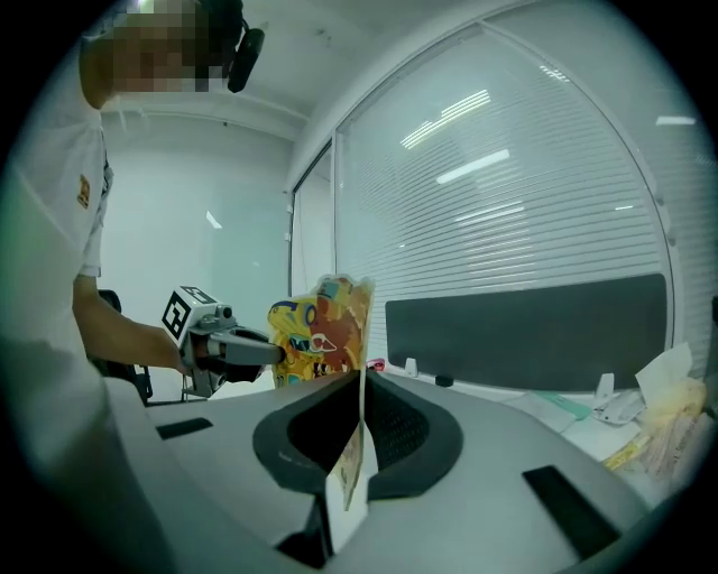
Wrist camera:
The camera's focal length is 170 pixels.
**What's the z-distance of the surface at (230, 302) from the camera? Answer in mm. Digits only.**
1343

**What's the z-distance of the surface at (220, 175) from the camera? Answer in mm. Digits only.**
1325

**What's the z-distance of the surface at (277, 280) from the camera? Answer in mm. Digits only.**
1617

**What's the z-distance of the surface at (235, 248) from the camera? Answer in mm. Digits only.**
1405

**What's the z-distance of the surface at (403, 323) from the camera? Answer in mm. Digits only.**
554

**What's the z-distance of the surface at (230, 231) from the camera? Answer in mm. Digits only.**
1385

